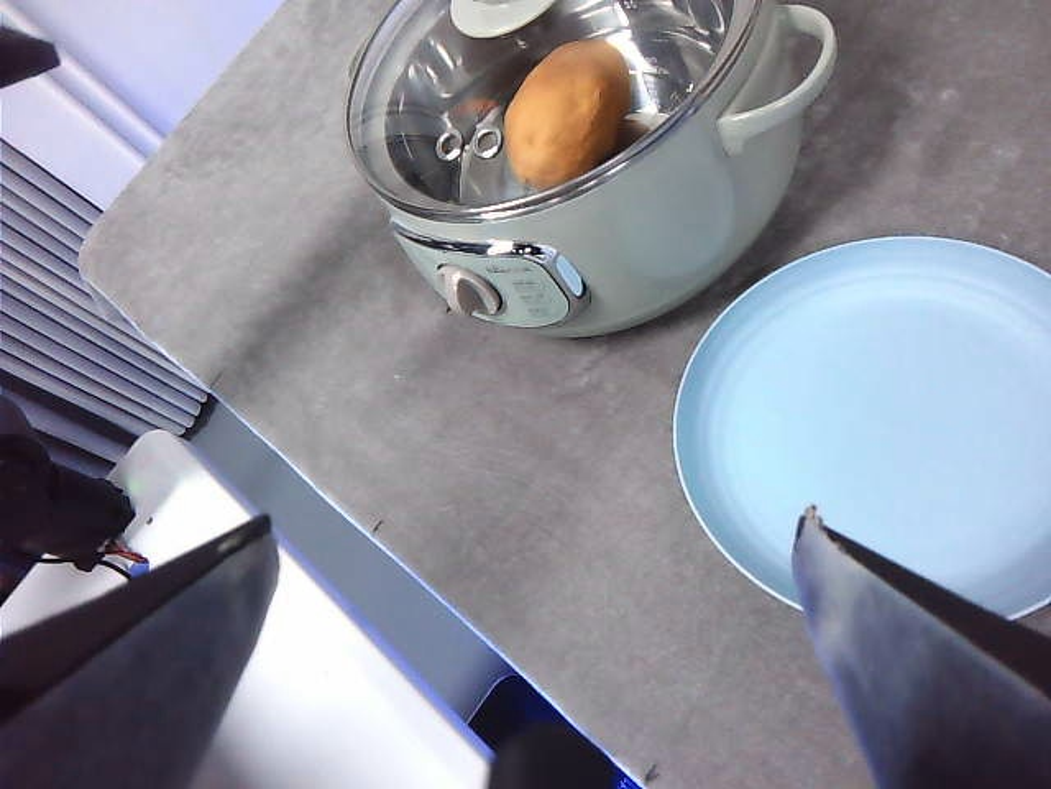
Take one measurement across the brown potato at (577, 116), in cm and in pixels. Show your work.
Actual span ≈ 6.2 cm
Edge pixels: (516, 94), (616, 130)
Span in the image = √((616 - 516)² + (130 - 94)²) = 106 px
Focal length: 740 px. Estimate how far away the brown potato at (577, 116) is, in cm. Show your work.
Distance from the camera = focal length · actual span / span in the image = 740 · 6.2 / 106 = 43.3 cm
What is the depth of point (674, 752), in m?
0.349
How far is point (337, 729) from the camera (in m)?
0.451
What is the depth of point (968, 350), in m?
0.365
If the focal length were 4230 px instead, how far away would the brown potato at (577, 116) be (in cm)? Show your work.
Distance from the camera = focal length · actual span / span in the image = 4230 · 6.2 / 106 = 247.4 cm
